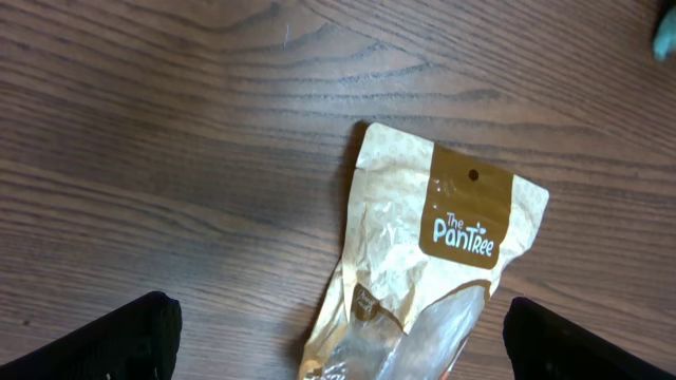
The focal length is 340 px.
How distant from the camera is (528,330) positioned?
85 millimetres

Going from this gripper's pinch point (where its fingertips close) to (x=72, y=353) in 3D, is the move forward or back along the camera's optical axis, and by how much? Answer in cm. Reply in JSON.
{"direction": "back", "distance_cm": 3.3}

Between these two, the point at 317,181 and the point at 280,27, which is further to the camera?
the point at 317,181

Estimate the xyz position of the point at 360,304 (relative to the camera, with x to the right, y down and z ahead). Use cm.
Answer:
(1.4, 7.3, 21.9)

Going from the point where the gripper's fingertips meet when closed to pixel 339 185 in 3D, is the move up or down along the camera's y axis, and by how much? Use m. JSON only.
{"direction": "up", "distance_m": 0.037}

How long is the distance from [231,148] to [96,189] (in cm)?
7.9

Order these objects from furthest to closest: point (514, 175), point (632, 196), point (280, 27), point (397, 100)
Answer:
point (632, 196) → point (514, 175) → point (397, 100) → point (280, 27)

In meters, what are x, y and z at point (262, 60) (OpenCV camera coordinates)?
(-0.043, -0.073, 0.192)

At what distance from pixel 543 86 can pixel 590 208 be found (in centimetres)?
10.7

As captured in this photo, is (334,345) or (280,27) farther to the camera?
(334,345)

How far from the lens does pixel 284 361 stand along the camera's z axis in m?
0.246

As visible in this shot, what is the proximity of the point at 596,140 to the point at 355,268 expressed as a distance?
19.9cm

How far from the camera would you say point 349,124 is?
0.688 ft

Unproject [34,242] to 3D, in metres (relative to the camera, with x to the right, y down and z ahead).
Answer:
(-0.174, 0.029, 0.193)

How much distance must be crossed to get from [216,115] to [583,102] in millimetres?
245

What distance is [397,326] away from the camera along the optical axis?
0.697 feet

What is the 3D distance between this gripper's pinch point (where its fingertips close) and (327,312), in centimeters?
15.1

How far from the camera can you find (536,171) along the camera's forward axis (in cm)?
24.4

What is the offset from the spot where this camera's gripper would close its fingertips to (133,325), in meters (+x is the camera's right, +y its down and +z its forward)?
(-0.047, -0.002, -0.016)

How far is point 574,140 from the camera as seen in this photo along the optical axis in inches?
9.58

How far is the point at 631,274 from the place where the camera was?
289mm

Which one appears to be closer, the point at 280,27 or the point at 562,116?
the point at 280,27

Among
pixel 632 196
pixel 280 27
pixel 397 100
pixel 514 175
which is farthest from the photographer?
pixel 632 196

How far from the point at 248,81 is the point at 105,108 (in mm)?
78

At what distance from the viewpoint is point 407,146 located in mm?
203

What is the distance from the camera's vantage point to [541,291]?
0.903 ft

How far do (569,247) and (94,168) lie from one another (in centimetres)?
33.3
